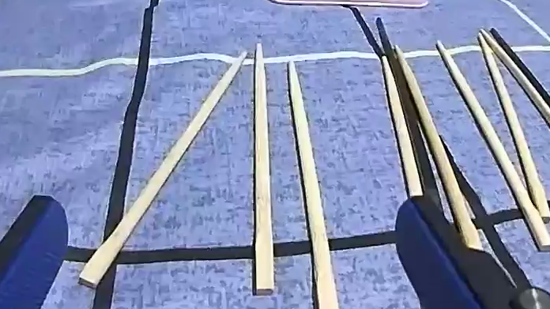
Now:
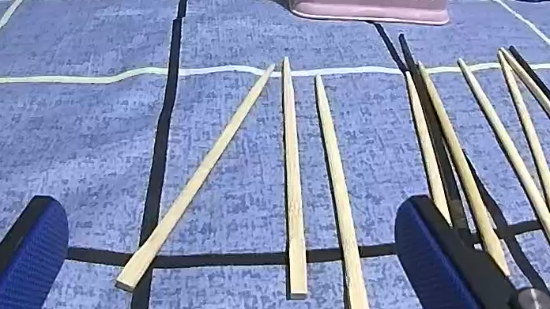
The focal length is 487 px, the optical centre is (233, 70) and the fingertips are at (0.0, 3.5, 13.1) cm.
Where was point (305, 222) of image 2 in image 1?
[273, 214]
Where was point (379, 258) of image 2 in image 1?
[350, 251]
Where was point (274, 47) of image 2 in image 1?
[246, 33]
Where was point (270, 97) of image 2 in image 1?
[241, 85]
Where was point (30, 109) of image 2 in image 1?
out of view
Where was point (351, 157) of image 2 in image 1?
[322, 146]
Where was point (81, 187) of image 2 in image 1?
[46, 182]
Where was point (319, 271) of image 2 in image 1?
[287, 265]
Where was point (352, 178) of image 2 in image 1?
[323, 167]
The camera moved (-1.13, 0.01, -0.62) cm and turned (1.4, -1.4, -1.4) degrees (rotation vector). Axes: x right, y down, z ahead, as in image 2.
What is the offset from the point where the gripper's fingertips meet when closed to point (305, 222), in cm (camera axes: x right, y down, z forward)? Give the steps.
In image 1: (273, 214)
Lens distortion: too large to triangulate
Depth by eye ≈ 20.5 cm
Right of the camera ≈ 3.2 cm
Down from the camera ≈ 6.7 cm
From the fingertips = (right, down, depth) - fingertips = (3.2, 6.7, 20.5) - (0.0, 3.5, 13.1) = (3.2, 3.2, 7.4) cm
Would the fingertips close on that exact spot? no
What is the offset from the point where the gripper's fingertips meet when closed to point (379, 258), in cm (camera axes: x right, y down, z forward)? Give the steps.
In image 1: (350, 251)
Lens distortion: too large to triangulate
Depth by eye ≈ 18.5 cm
Right of the camera ≈ 6.1 cm
Down from the camera ≈ 7.8 cm
From the fingertips = (right, down, depth) - fingertips = (6.1, 7.8, 18.5) - (0.0, 3.5, 13.1) = (6.1, 4.3, 5.4) cm
Would the fingertips close on that exact spot? no
